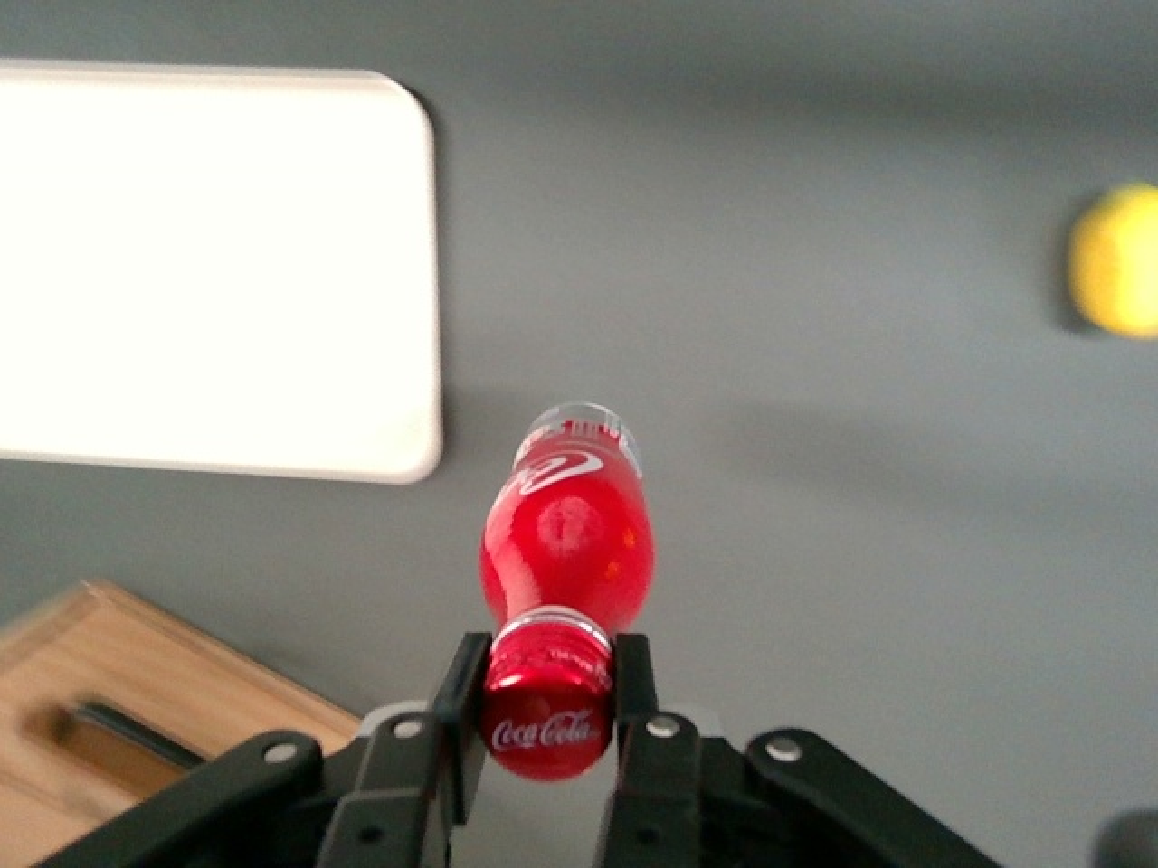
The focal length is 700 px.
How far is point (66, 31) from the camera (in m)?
0.432
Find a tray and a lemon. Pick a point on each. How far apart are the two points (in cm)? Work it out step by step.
Tray: at (208, 272), depth ~ 47.2 cm
Lemon: at (1117, 259), depth ~ 40.3 cm
Offset across the image ~ 56.8 cm
Depth offset = 47.2 - 40.3 = 6.9 cm
Total distance = sqrt(offset across the image**2 + depth offset**2) = sqrt(56.8**2 + 6.9**2) = 57.2 cm
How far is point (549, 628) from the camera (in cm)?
13.8
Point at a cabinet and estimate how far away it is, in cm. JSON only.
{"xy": [131, 709], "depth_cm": 48.8}
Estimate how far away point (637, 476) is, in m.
0.248
